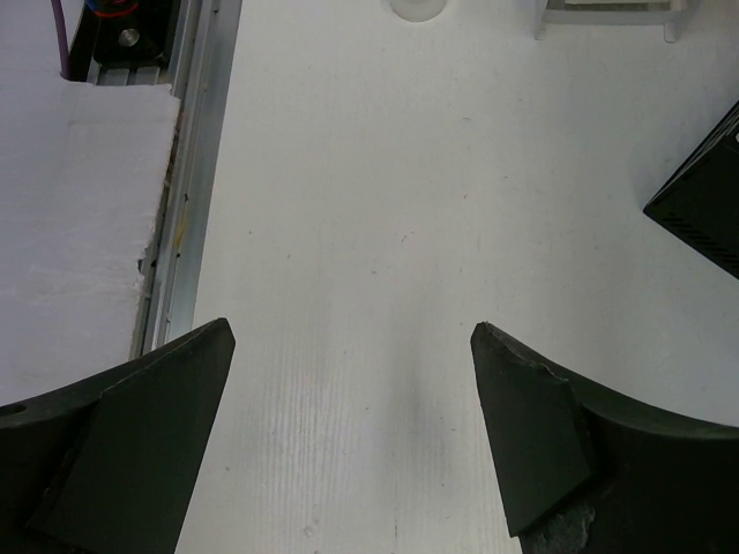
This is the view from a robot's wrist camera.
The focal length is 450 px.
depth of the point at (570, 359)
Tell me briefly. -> The camera is 11.8 inches from the point at (570, 359).
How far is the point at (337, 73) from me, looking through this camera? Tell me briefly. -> Roughly 15.0 inches.
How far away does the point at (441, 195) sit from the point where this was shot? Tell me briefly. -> About 13.4 inches from the camera.
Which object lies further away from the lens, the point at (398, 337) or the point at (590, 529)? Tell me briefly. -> That's the point at (398, 337).
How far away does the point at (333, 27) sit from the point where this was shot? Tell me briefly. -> 15.6 inches from the camera.
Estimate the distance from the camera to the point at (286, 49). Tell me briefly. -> 15.5 inches or so.
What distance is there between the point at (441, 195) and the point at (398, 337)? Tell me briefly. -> Just about 4.4 inches.
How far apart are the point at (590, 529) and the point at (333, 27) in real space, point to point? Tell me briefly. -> It's about 16.7 inches.
